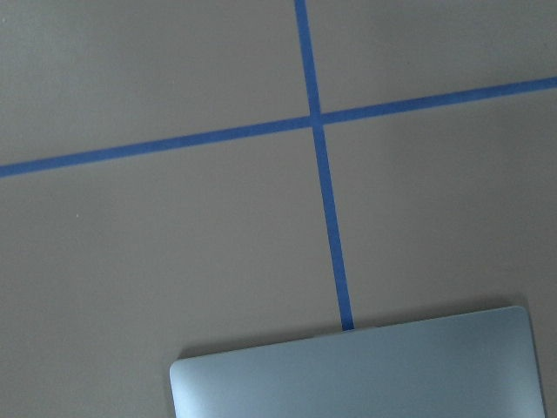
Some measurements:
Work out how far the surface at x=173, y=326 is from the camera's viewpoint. about 35 cm
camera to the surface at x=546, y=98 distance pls about 35 cm
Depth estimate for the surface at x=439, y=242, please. about 35 cm
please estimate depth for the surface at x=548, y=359 about 34 cm
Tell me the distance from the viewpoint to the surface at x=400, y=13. about 35 cm
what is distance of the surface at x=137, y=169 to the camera about 36 cm
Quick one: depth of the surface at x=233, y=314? about 35 cm
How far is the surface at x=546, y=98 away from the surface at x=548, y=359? about 22 cm
